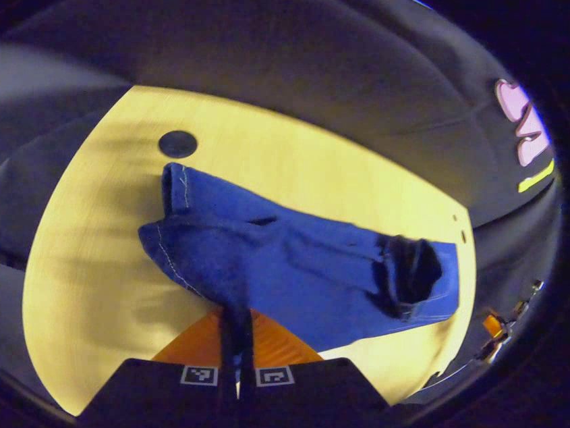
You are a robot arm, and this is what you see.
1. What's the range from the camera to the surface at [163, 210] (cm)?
18.6 centimetres.
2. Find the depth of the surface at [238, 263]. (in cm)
17.6 centimetres.
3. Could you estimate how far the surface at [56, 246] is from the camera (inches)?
4.8 inches.
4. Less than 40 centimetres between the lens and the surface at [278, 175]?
Yes.
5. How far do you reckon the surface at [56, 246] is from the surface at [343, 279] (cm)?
31.3 centimetres.
